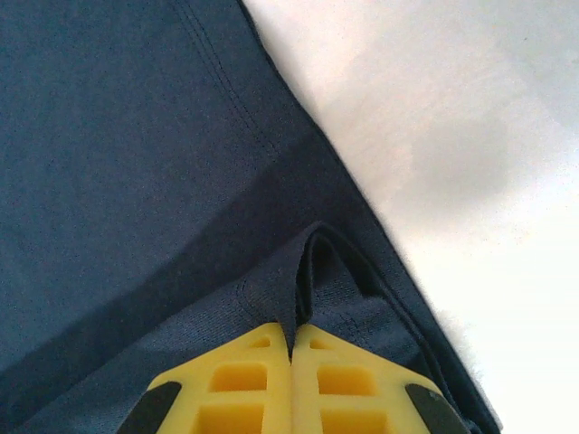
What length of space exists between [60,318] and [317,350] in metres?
0.195

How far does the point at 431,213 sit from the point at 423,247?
0.012 metres

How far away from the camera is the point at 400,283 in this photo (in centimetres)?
12.4

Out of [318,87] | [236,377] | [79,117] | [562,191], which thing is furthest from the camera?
[79,117]

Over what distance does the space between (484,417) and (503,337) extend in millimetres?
29

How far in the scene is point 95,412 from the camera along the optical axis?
6.24 inches

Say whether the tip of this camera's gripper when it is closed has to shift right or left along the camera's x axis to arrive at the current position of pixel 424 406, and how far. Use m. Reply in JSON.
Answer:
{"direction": "right", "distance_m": 0.021}

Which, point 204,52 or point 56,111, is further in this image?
point 56,111

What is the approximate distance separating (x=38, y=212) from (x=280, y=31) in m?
0.171

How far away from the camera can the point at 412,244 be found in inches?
4.83

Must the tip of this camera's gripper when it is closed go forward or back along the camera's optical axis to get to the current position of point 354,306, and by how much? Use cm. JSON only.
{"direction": "forward", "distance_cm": 2.8}

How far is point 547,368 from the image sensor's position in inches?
4.39

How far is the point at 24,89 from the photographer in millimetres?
191

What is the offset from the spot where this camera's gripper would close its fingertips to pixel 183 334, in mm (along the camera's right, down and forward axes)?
(-40, 10, 38)

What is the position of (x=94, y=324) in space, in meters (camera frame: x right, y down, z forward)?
(-0.107, 0.059, 0.195)

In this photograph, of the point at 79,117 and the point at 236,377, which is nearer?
the point at 236,377

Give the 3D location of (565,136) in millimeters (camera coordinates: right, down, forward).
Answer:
(80, -23, 101)

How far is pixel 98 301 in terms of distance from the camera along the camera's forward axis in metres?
0.192

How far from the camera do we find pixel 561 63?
0.099 metres

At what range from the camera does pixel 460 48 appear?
0.108 m

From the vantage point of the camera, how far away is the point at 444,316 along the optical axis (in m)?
0.122

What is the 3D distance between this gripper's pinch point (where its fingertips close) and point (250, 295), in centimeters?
2.6

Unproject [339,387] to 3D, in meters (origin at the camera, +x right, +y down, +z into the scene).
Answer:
(0.011, 0.035, 0.073)

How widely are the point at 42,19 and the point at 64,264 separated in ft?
0.420

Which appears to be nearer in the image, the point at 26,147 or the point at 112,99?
the point at 112,99

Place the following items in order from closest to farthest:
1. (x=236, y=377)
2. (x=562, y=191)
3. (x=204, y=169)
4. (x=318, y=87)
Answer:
(x=236, y=377) → (x=562, y=191) → (x=318, y=87) → (x=204, y=169)

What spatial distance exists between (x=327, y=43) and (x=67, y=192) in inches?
6.10
